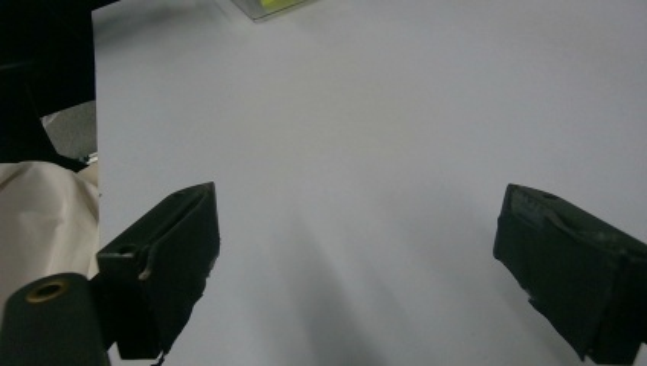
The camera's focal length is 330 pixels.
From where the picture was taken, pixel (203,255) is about 8.3 centimetres away.
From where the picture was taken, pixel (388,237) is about 16.7 centimetres away.
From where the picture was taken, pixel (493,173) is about 18.2 centimetres away.
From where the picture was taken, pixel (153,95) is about 29.9 centimetres away.
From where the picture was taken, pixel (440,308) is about 14.1 centimetres away.
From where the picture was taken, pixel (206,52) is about 33.4 centimetres away.
